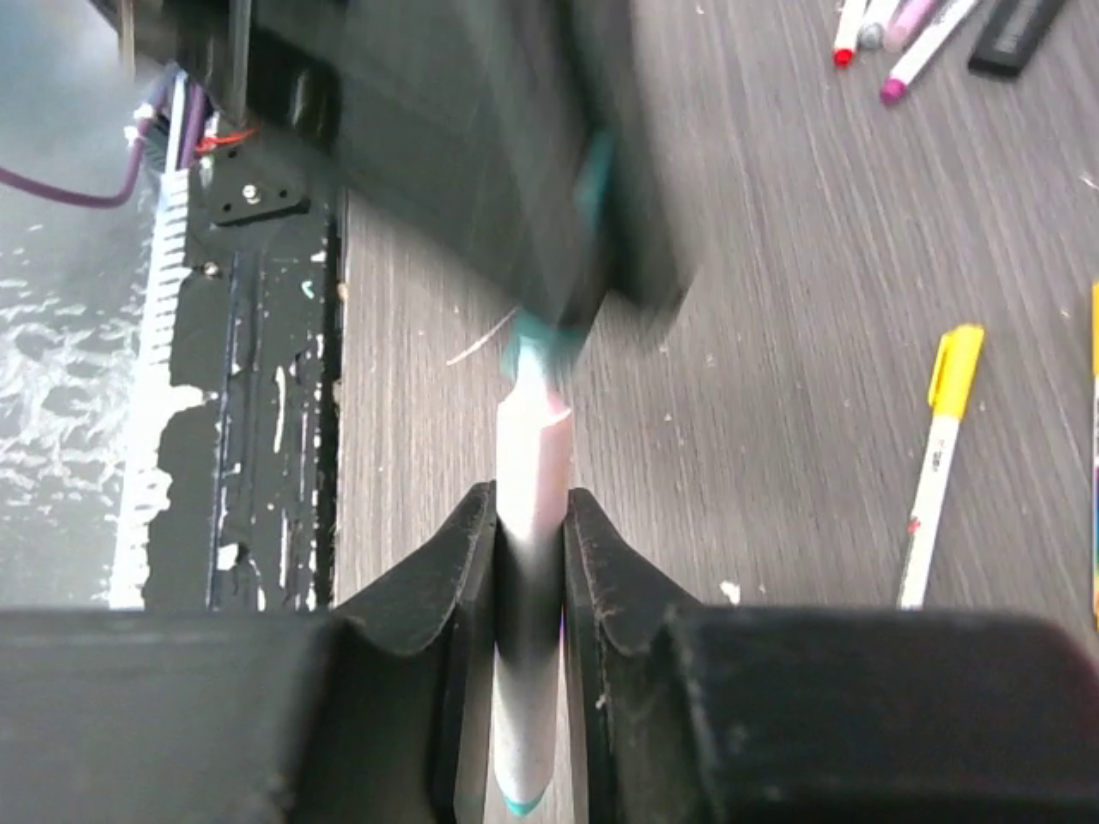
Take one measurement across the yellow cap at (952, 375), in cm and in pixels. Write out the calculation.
Physical size ≈ 4.0 cm
Edges: (943, 414), (965, 324)
Size in the image = √((965 − 943)² + (414 − 324)²) = 93 px
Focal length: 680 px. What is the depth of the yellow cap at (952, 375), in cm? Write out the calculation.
Distance = focal length × physical size / size in the image = 680 × 4.0 / 93 = 29.2 cm
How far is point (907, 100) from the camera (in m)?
0.33
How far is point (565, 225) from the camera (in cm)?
8.8
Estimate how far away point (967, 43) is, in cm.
32.6
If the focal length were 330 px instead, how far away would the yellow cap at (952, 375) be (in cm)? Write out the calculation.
Distance = focal length × physical size / size in the image = 330 × 4.0 / 93 = 14.2 cm
